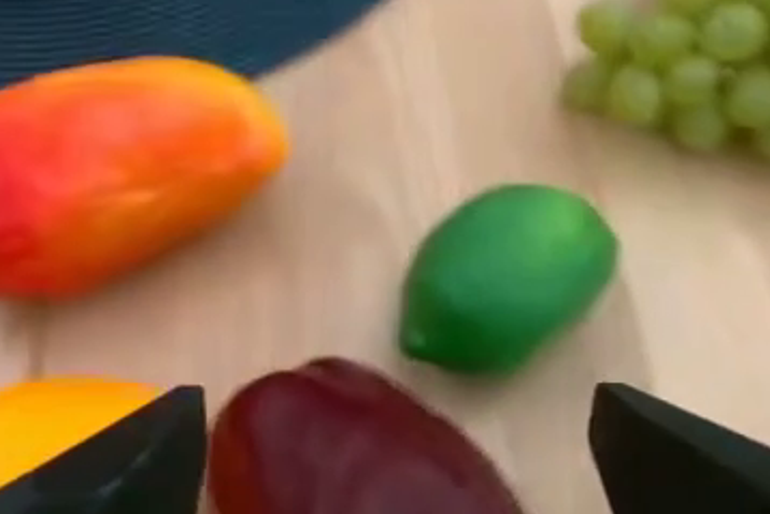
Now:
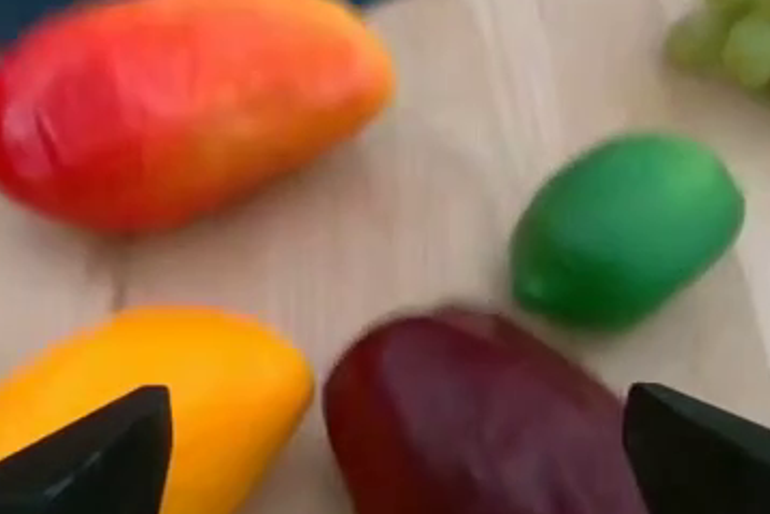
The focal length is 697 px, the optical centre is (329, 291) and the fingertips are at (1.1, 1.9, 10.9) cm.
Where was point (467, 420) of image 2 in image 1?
[334, 473]
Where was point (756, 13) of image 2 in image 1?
[632, 61]
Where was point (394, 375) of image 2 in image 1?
[264, 431]
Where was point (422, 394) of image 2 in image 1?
[291, 449]
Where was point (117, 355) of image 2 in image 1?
[15, 424]
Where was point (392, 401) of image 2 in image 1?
[263, 457]
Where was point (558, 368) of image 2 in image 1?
[418, 420]
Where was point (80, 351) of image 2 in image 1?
out of view
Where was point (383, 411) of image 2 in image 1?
[255, 467]
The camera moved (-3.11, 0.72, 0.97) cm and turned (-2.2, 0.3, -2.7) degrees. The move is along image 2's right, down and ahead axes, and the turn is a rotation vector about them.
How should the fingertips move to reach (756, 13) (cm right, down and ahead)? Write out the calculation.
In image 1: (632, 61)
Lens distortion: small
With the camera's turn undone = (632, 61) rotated by (2.2, -0.3, 2.7) degrees = (643, 46)
Parallax in x = 643 - 756 = -113 px
Pixels from centre = 643 - 329 = 314 px
Depth = (focal length * move right - pixels from centre * move ahead) / parallax = (697 * (-3.11) - 314 * 0.97) / (-113) = (-2167.67 - 304.58) / (-113) = -2472.25 / (-113) = 21.9 cm
Right of the camera: about 13.6 cm
Down from the camera: about -8.8 cm
Offset = (right, down, depth) - fingertips = (13.6, -8.8, 21.9) - (1.1, 1.9, 10.9) = (12.5, -10.7, 11.0) cm
Would the fingertips close on that exact spot? no
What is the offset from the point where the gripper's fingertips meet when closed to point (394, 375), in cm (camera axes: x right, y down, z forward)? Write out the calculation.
In image 1: (264, 431)
Lens distortion: small
With the camera's turn undone = (264, 431) rotated by (2.2, -0.3, 2.7) degrees = (255, 400)
Parallax in x = 255 - 394 = -139 px
Pixels from centre = 255 - 329 = -74 px
Depth = (focal length * move right - pixels from centre * move ahead) / parallax = (697 * (-3.11) - (-74) * 0.97) / (-139) = (-2167.67 - (-71.78)) / (-139) = -2095.89 / (-139) = 15.1 cm
Right of the camera = (x - centre x) * depth / focal length = (394 - 329) * 15.1 / 697 = 1.4 cm
Down from the camera = (y - centre y) * depth / focal length = (375 - 291) * 15.1 / 697 = 1.8 cm
Offset = (right, down, depth) - fingertips = (1.4, 1.8, 15.1) - (1.1, 1.9, 10.9) = (0.3, -0.1, 4.2) cm
Would the fingertips close on that exact spot? no
